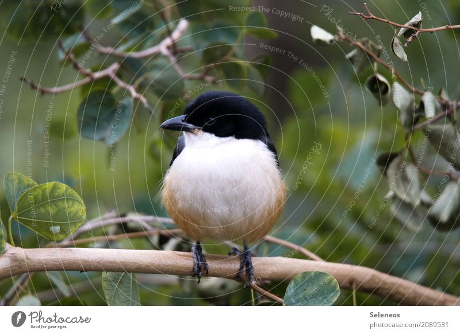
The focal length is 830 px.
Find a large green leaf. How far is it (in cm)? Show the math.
Location: (50, 210)
Endpoints: (16, 206), (85, 214)
Apparent size = sqrt((85 - 16)**2 + (214 - 206)**2) = 69 px
Actual size ~ 3.8 cm
Depth = focal length * actual size / apparent size = 830 * 3.8 / 69 = 45.7 cm
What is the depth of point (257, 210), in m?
0.522
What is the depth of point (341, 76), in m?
0.668
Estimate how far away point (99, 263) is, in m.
0.454
